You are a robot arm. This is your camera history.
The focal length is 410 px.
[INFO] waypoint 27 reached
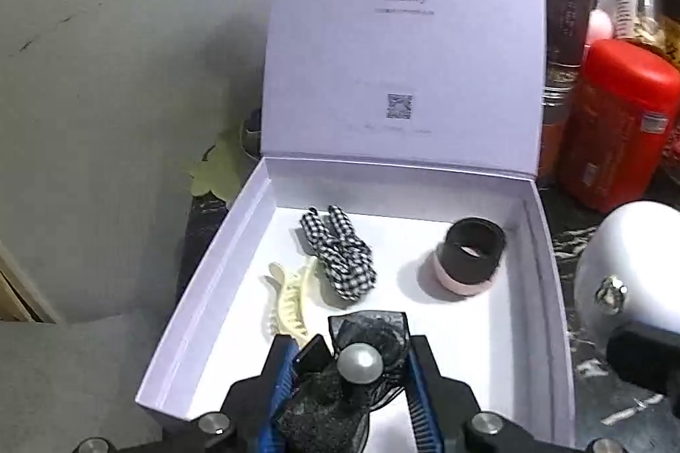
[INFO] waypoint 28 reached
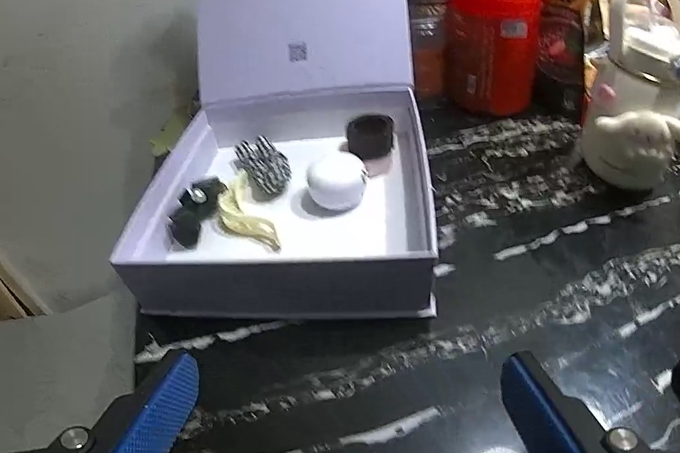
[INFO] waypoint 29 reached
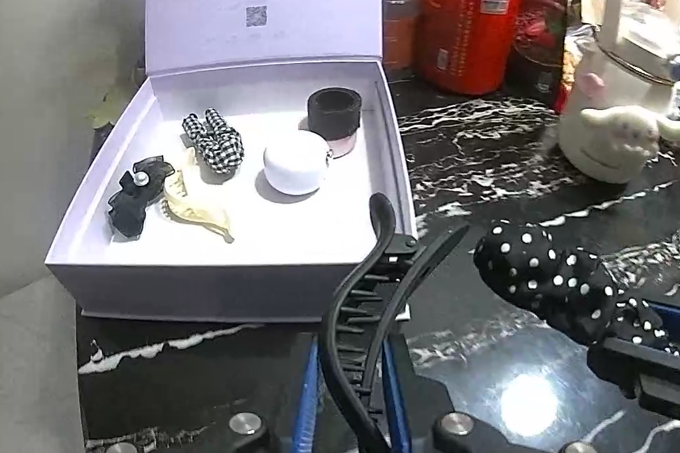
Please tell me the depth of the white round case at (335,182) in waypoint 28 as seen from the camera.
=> Seen from the camera, the white round case at (335,182) in waypoint 28 lies at a depth of 322 millimetres.
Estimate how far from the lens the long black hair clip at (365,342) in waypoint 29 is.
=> The camera is separated from the long black hair clip at (365,342) in waypoint 29 by 126 millimetres.
